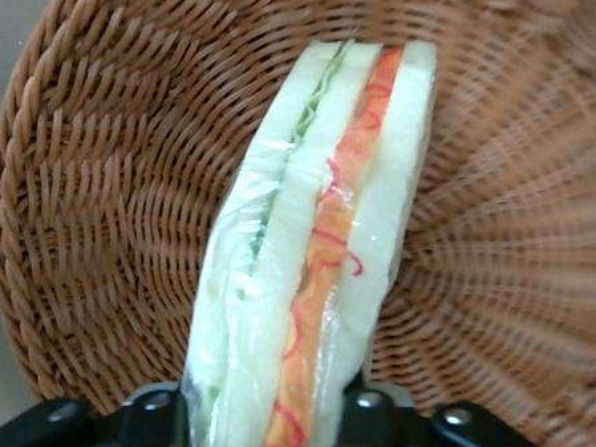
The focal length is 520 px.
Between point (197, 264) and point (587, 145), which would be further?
point (197, 264)

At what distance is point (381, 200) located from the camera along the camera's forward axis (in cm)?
13.7

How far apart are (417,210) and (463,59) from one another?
0.062 m

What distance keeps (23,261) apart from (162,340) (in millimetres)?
73

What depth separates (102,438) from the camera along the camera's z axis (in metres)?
0.115

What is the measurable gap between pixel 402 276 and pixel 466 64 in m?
0.091

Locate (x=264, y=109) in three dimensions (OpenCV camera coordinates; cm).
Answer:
(-1.4, -4.7, 21.2)

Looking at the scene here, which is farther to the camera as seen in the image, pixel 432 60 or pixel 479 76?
pixel 479 76

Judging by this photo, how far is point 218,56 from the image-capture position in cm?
21.3

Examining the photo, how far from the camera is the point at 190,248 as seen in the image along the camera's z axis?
9.26 inches

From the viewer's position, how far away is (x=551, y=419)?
22.2 centimetres

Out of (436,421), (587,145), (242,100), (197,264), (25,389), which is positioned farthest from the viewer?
(25,389)

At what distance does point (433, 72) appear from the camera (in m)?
0.162

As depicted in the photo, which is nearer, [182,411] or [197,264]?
[182,411]

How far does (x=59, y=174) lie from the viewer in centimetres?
21.2

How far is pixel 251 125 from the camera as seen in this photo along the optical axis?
215 millimetres

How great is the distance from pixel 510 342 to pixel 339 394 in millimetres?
125

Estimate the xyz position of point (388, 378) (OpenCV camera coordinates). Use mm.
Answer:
(41, 70, 234)

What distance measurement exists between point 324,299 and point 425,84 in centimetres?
7.7

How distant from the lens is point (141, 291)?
24.8cm

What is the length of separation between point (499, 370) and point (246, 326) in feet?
0.479

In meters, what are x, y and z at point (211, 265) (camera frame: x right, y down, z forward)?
(-0.022, 0.011, 0.134)

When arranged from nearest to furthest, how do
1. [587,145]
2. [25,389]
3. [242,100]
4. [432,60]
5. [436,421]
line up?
[436,421] → [432,60] → [587,145] → [242,100] → [25,389]
